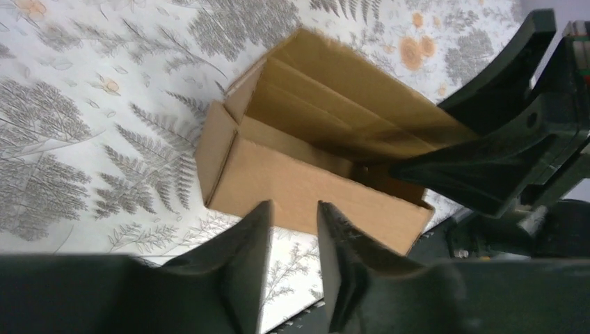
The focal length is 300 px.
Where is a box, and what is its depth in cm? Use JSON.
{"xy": [316, 118], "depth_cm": 23.1}
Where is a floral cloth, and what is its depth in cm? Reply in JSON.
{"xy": [117, 66], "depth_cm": 22.7}
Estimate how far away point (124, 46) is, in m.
0.230
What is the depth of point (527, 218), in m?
0.399
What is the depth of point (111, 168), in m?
0.222
